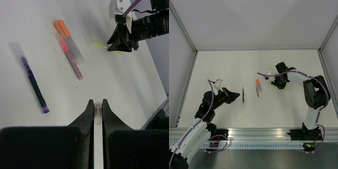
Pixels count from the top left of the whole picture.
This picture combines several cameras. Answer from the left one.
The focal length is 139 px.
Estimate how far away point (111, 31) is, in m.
0.513
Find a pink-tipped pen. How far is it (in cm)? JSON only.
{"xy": [71, 61], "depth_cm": 33.0}
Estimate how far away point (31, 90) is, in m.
0.253
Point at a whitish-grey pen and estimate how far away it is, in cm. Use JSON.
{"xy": [75, 51], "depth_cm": 34.1}
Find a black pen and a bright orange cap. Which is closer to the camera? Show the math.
Black pen: pixel (31, 79), depth ~ 25.3 cm
Bright orange cap: pixel (62, 28), depth ~ 32.6 cm
Depths: 25.3 < 32.6
Closer: black pen
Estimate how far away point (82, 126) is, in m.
0.079
